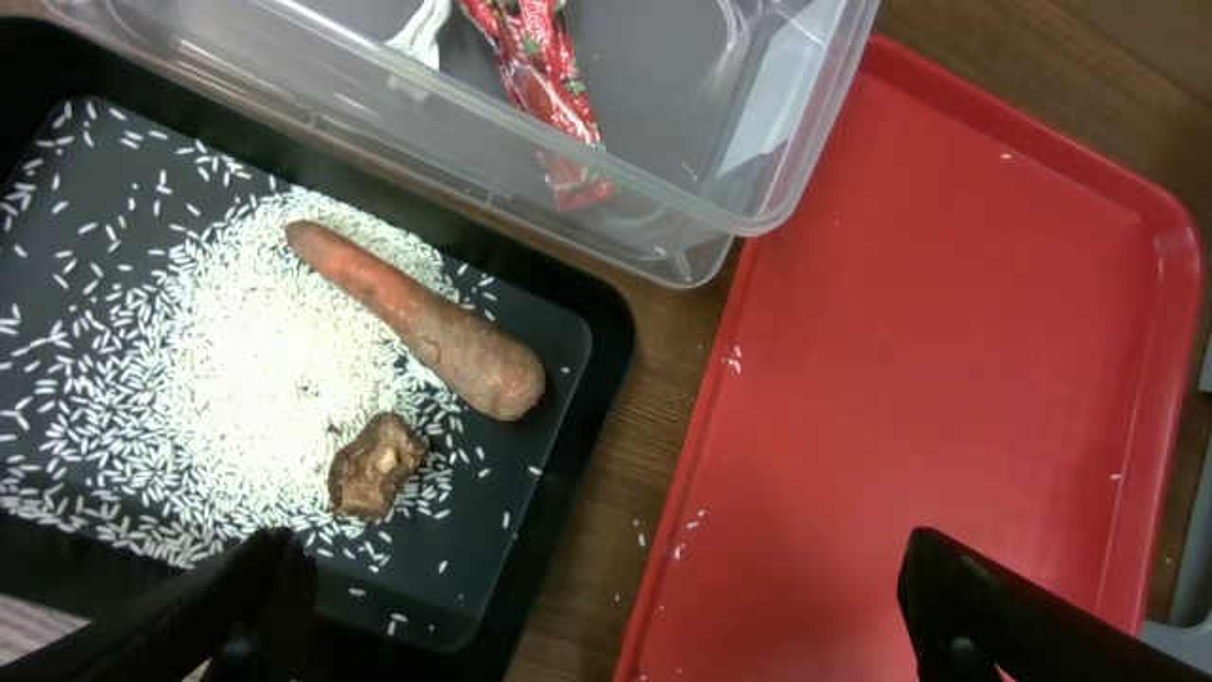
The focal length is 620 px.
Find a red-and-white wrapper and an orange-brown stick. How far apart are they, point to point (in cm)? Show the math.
Red-and-white wrapper: at (544, 46), depth ~ 29.1 cm
Orange-brown stick: at (481, 360), depth ~ 25.5 cm
Gap across the image ~ 15.0 cm
Depth gap = 29.1 - 25.5 = 3.6 cm
Straight-line distance = sqrt(gap across the image**2 + depth gap**2) = sqrt(15.0**2 + 3.6**2) = 15.4 cm
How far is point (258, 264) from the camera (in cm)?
26.6
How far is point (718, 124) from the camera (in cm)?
32.3
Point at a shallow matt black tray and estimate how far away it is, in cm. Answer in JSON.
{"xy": [69, 574], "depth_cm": 24.0}
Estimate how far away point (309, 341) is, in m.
0.27
